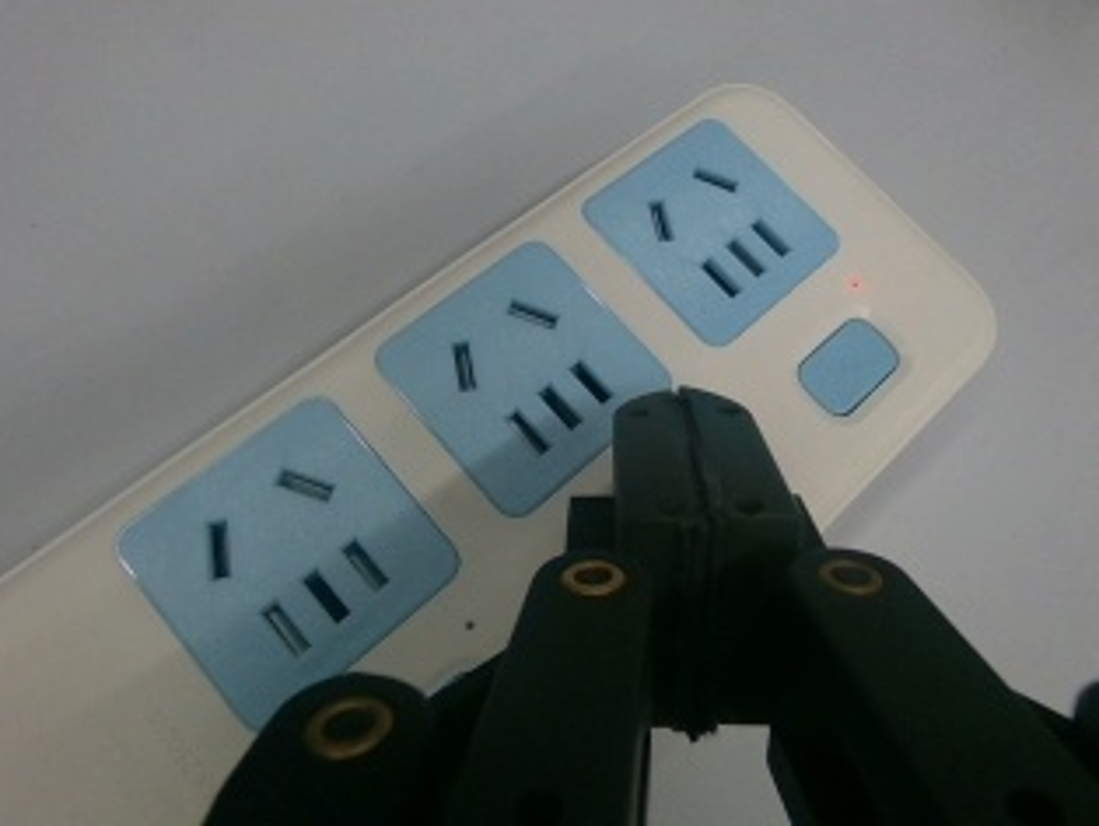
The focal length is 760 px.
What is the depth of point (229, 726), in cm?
9.5
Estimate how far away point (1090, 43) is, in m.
0.198
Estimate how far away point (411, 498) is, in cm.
10.7
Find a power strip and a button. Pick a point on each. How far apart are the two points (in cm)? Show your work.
Power strip: at (330, 544), depth ≈ 10.4 cm
Button: at (848, 362), depth ≈ 12.5 cm
Difference in the image plane ≈ 8.2 cm
Depth difference = 12.5 − 10.4 = 2.1 cm
Total distance = √(difference in the image plane² + depth difference²) = √(8.2² + 2.1²) = 8.5 cm
